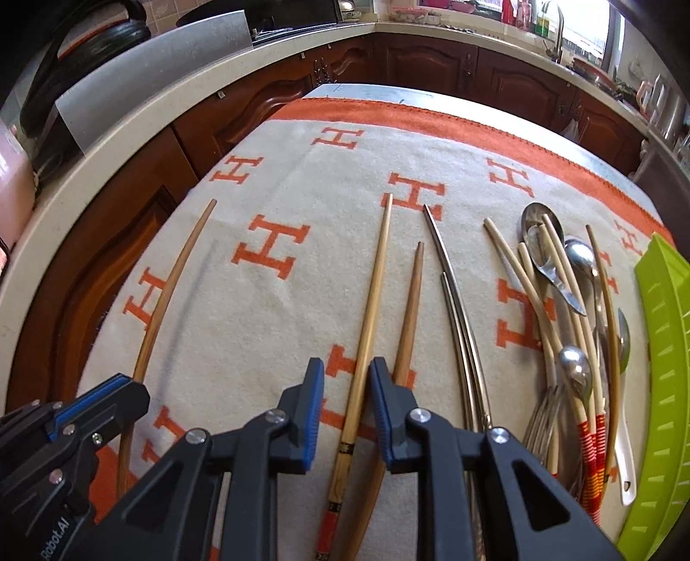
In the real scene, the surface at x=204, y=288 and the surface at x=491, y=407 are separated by 19 centimeters, point to point.
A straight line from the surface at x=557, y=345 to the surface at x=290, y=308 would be 15 centimeters long.
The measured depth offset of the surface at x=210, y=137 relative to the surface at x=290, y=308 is 14 centimeters.
